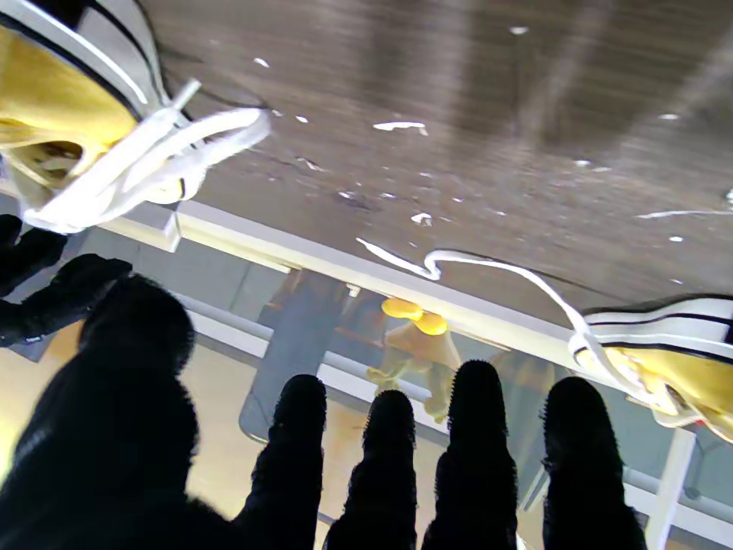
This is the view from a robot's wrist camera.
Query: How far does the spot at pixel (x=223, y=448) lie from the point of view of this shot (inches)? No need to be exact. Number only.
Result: 21
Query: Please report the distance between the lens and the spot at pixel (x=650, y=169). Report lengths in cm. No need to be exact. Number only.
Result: 14
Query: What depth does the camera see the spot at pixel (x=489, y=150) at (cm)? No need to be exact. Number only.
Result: 17
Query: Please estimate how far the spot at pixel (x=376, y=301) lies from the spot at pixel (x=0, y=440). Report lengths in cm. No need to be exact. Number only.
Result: 55
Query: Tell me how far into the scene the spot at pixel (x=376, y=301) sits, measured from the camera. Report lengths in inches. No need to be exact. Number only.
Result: 21
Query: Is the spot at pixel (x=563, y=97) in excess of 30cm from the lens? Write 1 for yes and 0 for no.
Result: 0
